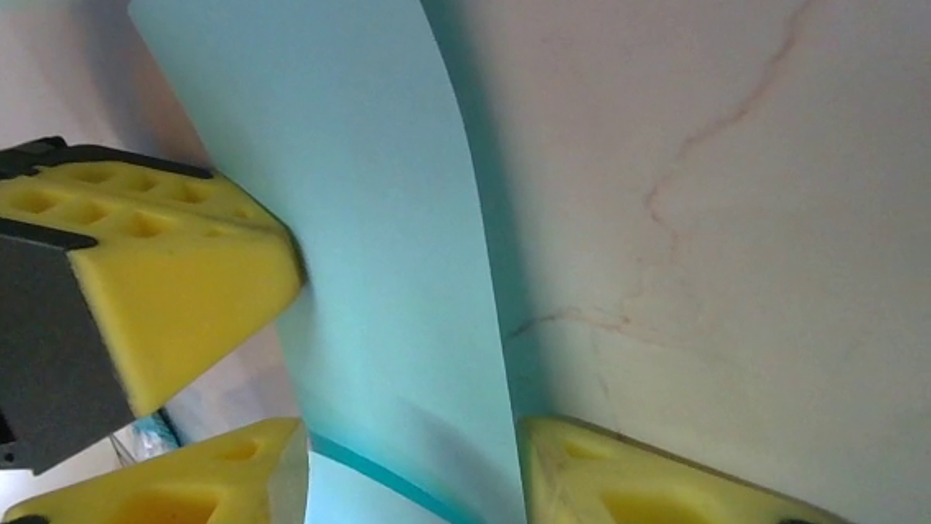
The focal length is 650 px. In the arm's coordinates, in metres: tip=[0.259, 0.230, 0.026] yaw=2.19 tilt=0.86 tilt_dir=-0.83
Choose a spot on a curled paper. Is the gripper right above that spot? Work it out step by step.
Curled paper: pixel (355, 186)
Going straight down, the gripper lands at: (468, 408)
Offset right in the picture ~ -0.028 m
Offset up in the picture ~ 0.028 m
Picture right, in the arm's axes = (cos(yaw), sin(yaw)) = (cos(2.19), sin(2.19)) = (-0.580, 0.814)
Picture up, in the arm's axes = (-sin(yaw), cos(yaw)) = (-0.814, -0.580)
Move = offset right * picture right + offset up * picture up = -0.028 * (-0.580, 0.814) + 0.028 * (-0.814, -0.580) = (-0.007, -0.039) m
New position = tip + move = (0.259, 0.230) + (-0.007, -0.039) = (0.252, 0.191) m
Length of the move = sqrt((-0.007)**2 + (-0.039)**2) = 0.040 m
Lined up (within 0.02 m)? 0.040 >= 0.02, so no
